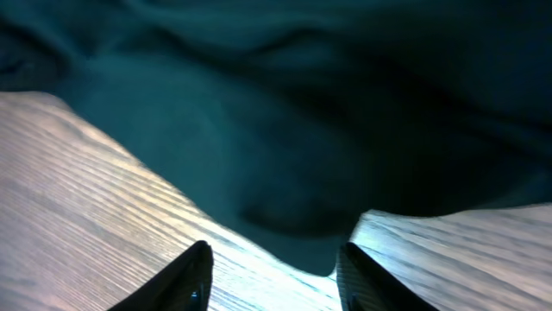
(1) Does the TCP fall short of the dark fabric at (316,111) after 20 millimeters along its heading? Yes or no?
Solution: Yes.
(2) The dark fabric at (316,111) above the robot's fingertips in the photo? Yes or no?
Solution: Yes.
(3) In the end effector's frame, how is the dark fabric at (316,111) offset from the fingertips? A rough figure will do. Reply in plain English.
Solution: The fingertips will meet the dark fabric at (316,111) after a gripper-frame move of 2 centimeters right, 4 centimeters up and 5 centimeters forward.
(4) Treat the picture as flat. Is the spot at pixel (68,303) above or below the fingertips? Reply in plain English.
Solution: In the picture, the spot at pixel (68,303) is below the fingertips.
